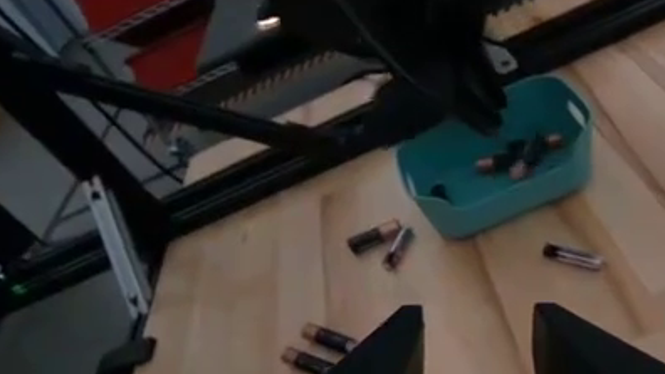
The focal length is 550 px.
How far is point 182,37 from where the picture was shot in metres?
2.652

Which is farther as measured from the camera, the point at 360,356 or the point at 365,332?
the point at 365,332

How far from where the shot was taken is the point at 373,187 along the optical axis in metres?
0.555

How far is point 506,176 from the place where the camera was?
0.465 meters

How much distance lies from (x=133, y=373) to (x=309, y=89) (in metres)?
0.445

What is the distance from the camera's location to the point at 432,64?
1.084ft

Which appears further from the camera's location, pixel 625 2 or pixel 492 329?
pixel 625 2

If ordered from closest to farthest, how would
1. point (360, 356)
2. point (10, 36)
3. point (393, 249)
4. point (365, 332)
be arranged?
point (360, 356), point (365, 332), point (393, 249), point (10, 36)

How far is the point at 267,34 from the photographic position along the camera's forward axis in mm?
870

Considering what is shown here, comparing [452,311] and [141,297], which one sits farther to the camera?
[141,297]

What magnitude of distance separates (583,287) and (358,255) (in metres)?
0.202

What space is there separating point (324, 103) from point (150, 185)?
238mm

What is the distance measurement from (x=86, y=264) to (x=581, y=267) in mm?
565

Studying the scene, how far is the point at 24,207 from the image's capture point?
3.482m

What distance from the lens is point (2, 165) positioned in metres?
4.076

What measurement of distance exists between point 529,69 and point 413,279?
27.6cm

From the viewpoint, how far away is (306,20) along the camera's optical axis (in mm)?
294

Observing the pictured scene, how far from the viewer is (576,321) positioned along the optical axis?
0.283 ft

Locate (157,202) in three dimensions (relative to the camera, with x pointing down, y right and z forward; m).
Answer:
(0.019, -0.194, 0.655)

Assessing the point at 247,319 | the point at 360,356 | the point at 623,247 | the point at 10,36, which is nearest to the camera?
the point at 360,356

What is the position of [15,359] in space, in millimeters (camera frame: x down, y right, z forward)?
(670, -1203, 2253)

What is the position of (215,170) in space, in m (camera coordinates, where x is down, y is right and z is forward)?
(-0.020, -0.148, 0.750)

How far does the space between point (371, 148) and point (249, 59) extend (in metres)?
0.357
